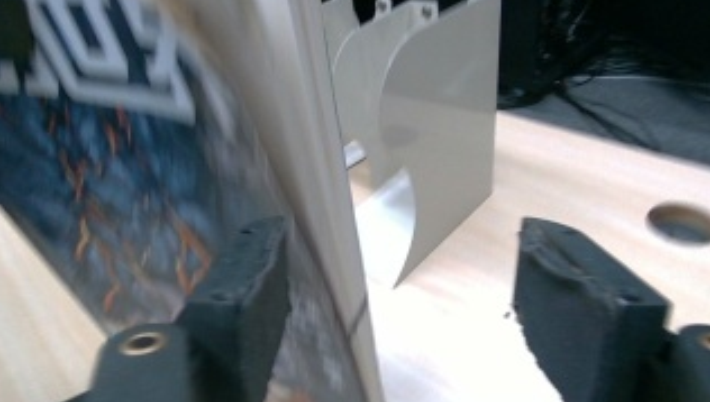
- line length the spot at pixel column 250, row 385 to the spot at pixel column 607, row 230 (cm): 36.4
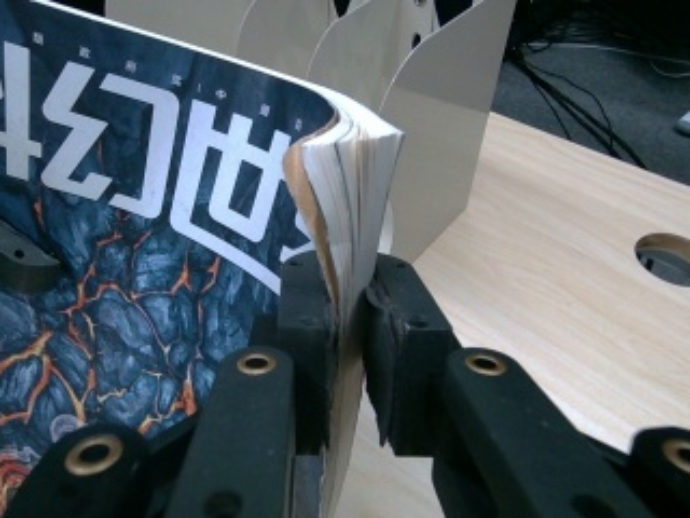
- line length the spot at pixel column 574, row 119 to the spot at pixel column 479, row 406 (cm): 174.1
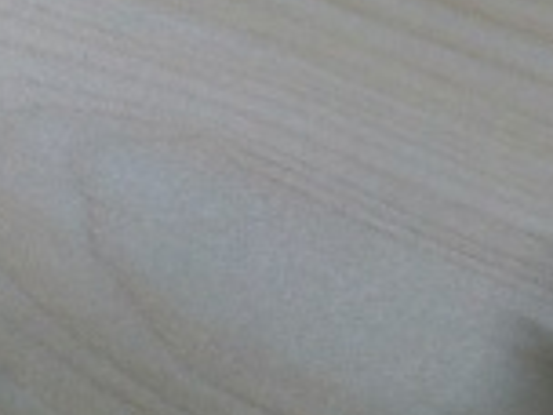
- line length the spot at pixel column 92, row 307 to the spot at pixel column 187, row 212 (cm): 1.9
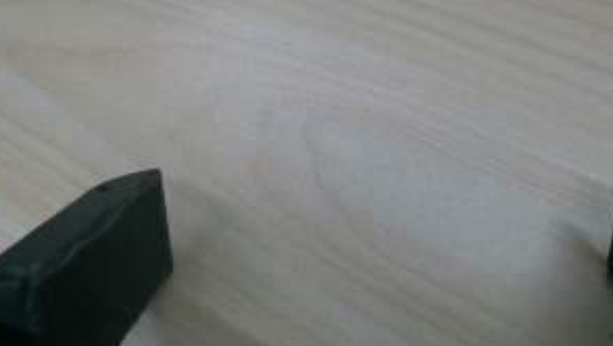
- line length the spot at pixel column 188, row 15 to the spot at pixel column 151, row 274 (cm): 8.2
